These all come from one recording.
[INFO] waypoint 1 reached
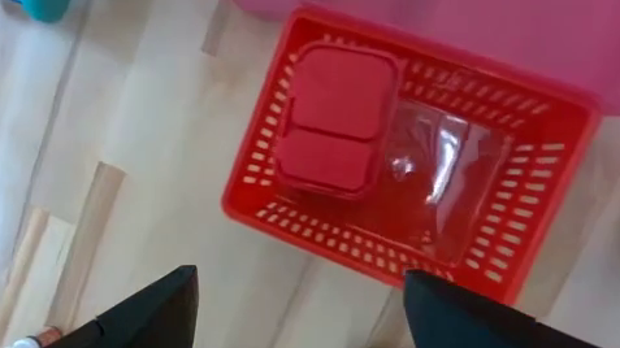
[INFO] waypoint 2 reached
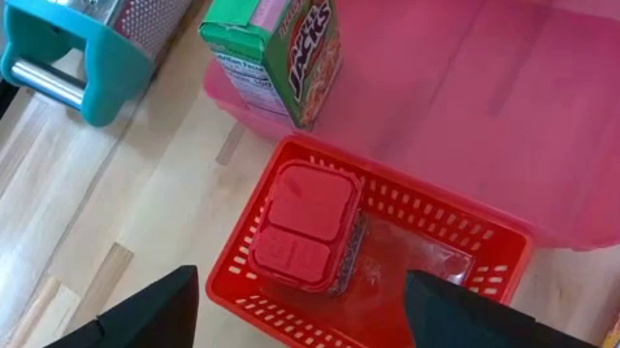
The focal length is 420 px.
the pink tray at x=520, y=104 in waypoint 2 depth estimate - 28.7 cm
